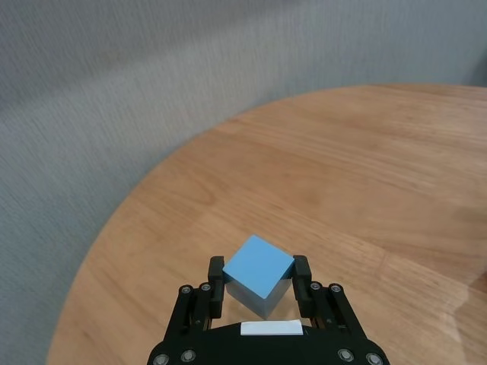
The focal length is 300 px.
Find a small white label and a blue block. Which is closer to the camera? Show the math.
Small white label: at (264, 327), depth ≈ 11.7 cm
Blue block: at (257, 271), depth ≈ 15.8 cm
Comparison: 11.7 < 15.8
Closer to the camera: small white label
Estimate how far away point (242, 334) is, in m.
0.112
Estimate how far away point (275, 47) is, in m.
0.428
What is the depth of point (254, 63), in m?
0.421
